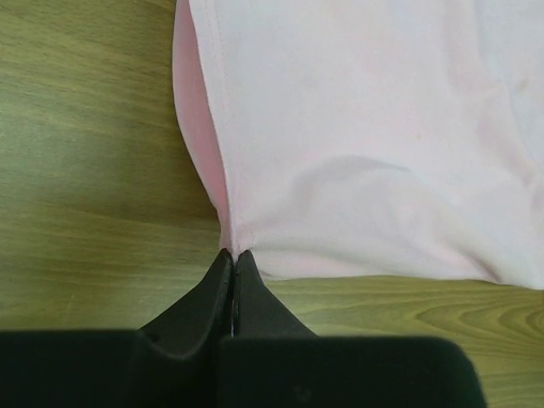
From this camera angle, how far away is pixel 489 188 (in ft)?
1.006

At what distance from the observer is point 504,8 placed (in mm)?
318

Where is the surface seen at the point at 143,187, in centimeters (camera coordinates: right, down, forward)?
(-6.2, -0.8, 19.8)

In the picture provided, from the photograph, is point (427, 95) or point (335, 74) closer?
point (335, 74)

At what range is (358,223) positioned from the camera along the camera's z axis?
246 mm

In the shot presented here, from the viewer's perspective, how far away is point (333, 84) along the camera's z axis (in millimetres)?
245

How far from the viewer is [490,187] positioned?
30.7 centimetres

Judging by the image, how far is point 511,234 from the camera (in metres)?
0.316

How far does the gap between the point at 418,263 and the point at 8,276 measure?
231 mm

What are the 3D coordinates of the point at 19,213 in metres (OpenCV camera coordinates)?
(-0.109, 0.004, 0.174)

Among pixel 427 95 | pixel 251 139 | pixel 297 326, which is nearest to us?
pixel 297 326

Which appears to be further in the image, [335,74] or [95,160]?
[335,74]

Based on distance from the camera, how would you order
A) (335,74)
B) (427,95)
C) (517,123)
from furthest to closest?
1. (517,123)
2. (427,95)
3. (335,74)

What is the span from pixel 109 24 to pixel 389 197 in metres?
0.180

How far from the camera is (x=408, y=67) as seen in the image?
0.888 ft

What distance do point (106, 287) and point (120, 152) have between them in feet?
0.209

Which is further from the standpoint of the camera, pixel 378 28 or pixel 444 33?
pixel 444 33

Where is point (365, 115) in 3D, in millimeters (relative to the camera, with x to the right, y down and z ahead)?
(56, -53, 255)

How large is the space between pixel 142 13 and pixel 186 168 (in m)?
0.076

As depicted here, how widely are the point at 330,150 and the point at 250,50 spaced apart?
0.071 m

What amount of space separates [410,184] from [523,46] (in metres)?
0.165

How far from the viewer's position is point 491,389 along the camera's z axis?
12.97 inches

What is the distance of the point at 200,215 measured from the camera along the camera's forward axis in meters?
0.213
